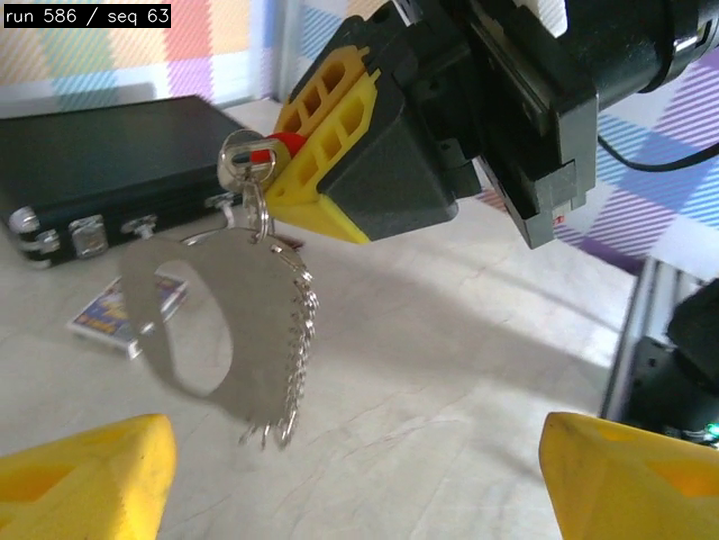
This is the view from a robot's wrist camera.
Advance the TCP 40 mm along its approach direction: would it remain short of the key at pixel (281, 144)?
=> Yes.
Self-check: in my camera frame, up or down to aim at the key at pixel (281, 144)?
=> up
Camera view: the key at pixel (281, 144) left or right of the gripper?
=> left
